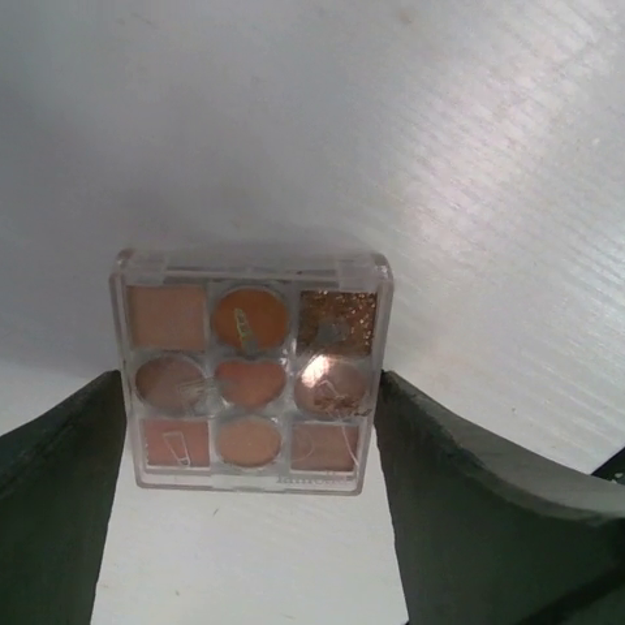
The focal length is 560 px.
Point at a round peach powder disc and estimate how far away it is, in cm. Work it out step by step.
Position in the image: (250, 442)
Endpoints: (216, 442), (281, 442)
Apparent size = 281 - 216 = 65 px
Physical size ~ 1.8 cm
Distance = focal length * physical size / apparent size = 560 * 1.8 / 65 = 15.5 cm
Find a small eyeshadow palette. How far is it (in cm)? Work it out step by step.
Position in the image: (250, 328)
Endpoints: (122, 367), (379, 373)
Apparent size = sqrt((379 - 122)**2 + (373 - 367)**2) = 257 px
Physical size ~ 6.5 cm
Distance = focal length * physical size / apparent size = 560 * 6.5 / 257 = 14.2 cm
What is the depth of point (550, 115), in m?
0.116
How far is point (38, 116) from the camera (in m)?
0.120
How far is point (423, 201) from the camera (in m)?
0.126
